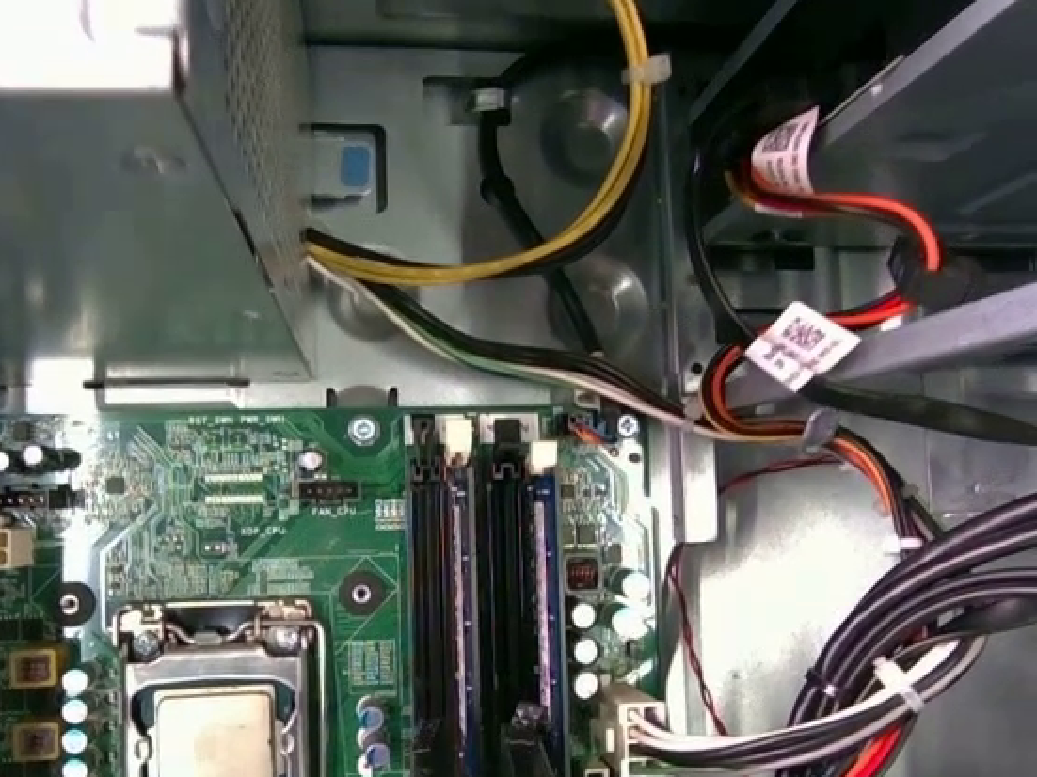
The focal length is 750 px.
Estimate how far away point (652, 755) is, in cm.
17.5
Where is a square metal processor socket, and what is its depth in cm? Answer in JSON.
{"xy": [215, 732], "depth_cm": 18.7}
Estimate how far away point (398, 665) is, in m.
0.197
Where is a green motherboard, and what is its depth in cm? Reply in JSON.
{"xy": [72, 593], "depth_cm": 19.1}
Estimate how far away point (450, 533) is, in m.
0.195
